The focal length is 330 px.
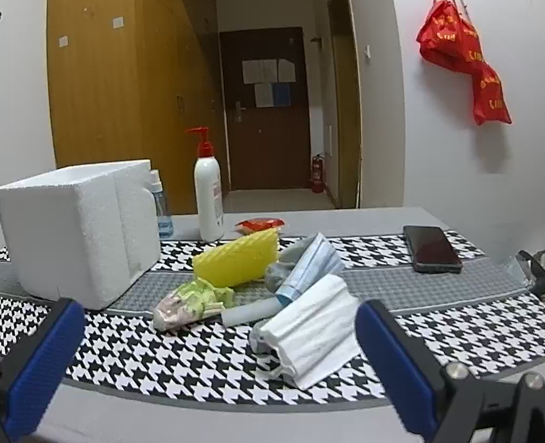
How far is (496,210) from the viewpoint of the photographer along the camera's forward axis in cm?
145.6

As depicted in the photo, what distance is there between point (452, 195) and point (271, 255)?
1.378m

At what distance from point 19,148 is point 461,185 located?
220.9 cm

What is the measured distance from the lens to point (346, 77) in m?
2.680

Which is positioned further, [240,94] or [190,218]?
[240,94]

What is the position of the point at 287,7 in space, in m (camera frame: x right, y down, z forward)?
(0.290, -2.637, 3.427)

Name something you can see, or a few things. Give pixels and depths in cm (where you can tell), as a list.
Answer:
- white pump bottle (210, 196): 54.2 cm
- black phone (432, 250): 46.2 cm
- folded white towel (314, 337): 27.2 cm
- small spray bottle (161, 202)
- green-and-pink cloth (193, 303): 33.1 cm
- yellow sponge (238, 258): 38.5 cm

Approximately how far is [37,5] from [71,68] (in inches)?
18.97

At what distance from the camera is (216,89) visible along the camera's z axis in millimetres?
3395

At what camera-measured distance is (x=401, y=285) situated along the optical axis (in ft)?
1.315

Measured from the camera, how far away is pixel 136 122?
148.1 cm

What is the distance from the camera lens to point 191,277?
1.449 ft

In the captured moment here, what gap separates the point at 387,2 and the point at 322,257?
150.8 centimetres

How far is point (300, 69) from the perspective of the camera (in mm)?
3688

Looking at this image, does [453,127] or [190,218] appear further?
[453,127]

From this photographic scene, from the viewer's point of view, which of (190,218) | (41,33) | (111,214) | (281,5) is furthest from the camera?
(281,5)

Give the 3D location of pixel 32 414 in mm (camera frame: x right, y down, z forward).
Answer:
(-60, 53, 57)

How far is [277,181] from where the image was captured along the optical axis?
4.152 meters
